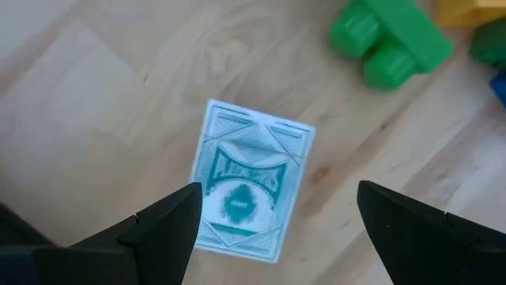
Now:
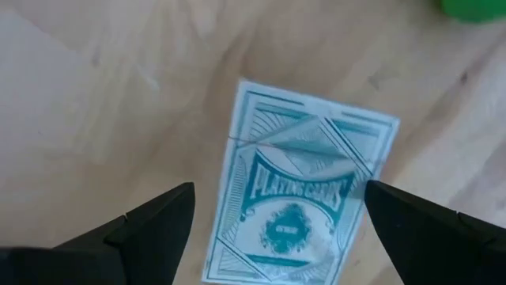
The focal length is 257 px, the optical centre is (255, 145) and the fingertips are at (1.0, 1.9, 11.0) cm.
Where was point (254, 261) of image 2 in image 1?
[215, 229]
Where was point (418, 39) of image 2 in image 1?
[352, 96]
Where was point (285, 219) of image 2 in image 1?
[238, 196]
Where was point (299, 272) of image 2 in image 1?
[249, 240]
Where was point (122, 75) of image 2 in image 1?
[159, 92]
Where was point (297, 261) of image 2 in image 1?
[247, 231]
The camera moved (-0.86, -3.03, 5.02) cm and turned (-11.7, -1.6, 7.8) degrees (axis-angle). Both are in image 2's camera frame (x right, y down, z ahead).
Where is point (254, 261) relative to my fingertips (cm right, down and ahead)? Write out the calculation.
Match in image 1: (215, 229)
Lens distortion: small
Without the rotation = (215, 229) rotated by (11.7, 1.6, -7.8) degrees = (232, 178)
Shift in y = 178 - 261 = -83 px
Pixels from centre = 178 - 145 = 33 px
Depth = (focal length · move down - pixels from centre · move ahead) / shift = (257 · (-3.03) - 33 · 5.02) / (-83) = (-778.71 - 165.66) / (-83) = -944.37 / (-83) = 11.4 cm
Right of the camera = (x - centre x) · depth / focal length = (254 - 255) · 11.4 / 257 = 0.0 cm
Down from the camera = (y - centre y) · depth / focal length = (261 - 145) · 11.4 / 257 = 5.1 cm
Offset = (right, down, depth) - fingertips = (0.0, 5.1, 11.4) - (1.0, 1.9, 11.0) = (-1.0, 3.2, 0.4) cm
Would the fingertips close on that exact spot? no
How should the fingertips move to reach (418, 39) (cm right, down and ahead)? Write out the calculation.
Match in image 1: (352, 96)
Lens distortion: small
Without the rotation = (352, 96) rotated by (11.7, 1.6, -7.8) degrees = (355, 23)
Shift in x = 355 - 418 = -63 px
Pixels from centre = 355 - 255 = 100 px
Depth = (focal length · move right - pixels from centre · move ahead) / shift = (257 · (-0.86) - 100 · 5.02) / (-63) = (-221.02 - 502) / (-63) = -723.02 / (-63) = 11.5 cm
Right of the camera = (x - centre x) · depth / focal length = (418 - 255) · 11.5 / 257 = 7.3 cm
Down from the camera = (y - centre y) · depth / focal length = (39 - 145) · 11.5 / 257 = -4.7 cm
Offset = (right, down, depth) - fingertips = (7.3, -4.7, 11.5) - (1.0, 1.9, 11.0) = (6.3, -6.6, 0.5) cm
Would the fingertips close on that exact spot? no
